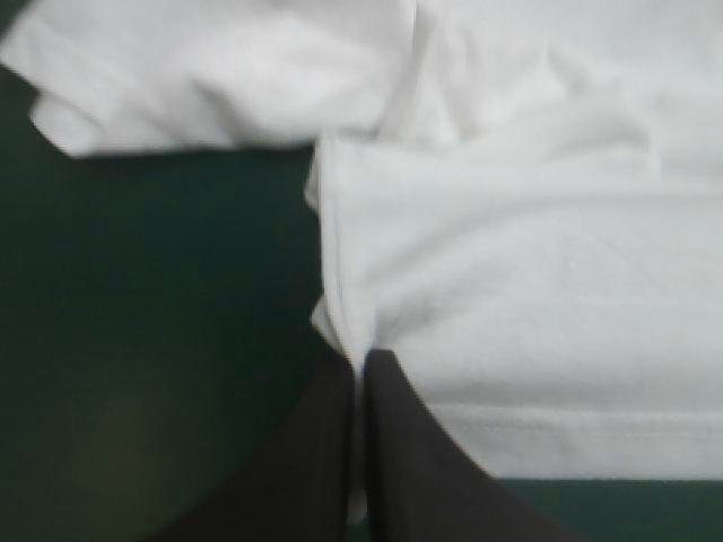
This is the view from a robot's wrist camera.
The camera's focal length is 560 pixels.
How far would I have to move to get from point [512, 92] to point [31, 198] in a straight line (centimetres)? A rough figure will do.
20cm
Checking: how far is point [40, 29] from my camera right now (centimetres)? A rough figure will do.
22cm
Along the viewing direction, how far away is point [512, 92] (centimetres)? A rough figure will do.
22cm
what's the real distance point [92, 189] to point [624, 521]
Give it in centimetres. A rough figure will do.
23cm
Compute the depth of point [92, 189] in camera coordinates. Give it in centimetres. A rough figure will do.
22cm
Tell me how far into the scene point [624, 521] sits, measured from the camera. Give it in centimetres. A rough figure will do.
20cm
